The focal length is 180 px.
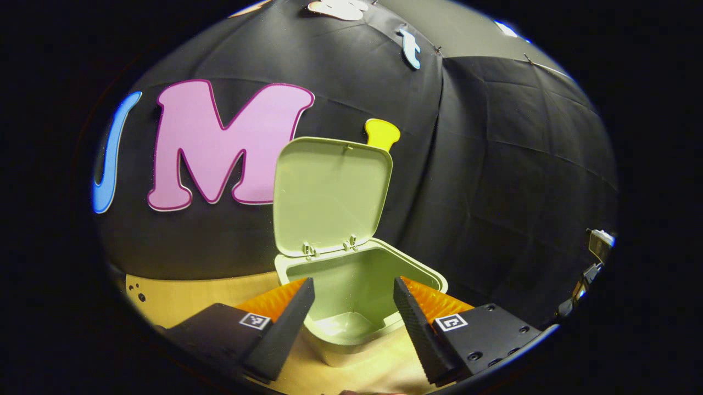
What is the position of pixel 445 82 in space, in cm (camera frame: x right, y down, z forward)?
(49.4, -72.4, 62.3)

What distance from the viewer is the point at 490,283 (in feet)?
1.732

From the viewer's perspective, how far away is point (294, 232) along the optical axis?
0.245 m

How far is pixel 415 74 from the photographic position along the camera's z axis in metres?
0.501

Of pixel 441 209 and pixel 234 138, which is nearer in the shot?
pixel 234 138

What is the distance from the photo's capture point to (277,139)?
322 millimetres

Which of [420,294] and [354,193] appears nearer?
[420,294]

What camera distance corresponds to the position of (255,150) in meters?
0.300

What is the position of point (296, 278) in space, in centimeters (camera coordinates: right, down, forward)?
(-9.5, 14.6, 26.3)

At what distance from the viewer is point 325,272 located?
308 mm

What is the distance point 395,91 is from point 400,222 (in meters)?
0.638

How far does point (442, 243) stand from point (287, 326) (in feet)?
2.687

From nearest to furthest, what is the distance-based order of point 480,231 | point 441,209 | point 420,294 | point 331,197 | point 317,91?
point 420,294, point 331,197, point 317,91, point 480,231, point 441,209

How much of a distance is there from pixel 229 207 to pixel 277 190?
207 mm

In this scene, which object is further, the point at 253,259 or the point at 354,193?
the point at 253,259

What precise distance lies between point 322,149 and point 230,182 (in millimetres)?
225

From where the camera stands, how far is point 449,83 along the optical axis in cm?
60.9

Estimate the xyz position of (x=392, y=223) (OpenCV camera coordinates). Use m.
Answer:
(0.177, 0.107, 0.763)

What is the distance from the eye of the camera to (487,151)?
560 mm

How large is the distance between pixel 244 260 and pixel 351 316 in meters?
0.344

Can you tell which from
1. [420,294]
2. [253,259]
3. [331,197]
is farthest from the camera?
[253,259]

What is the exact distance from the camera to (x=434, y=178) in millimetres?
751

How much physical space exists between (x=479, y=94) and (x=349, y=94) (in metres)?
0.692
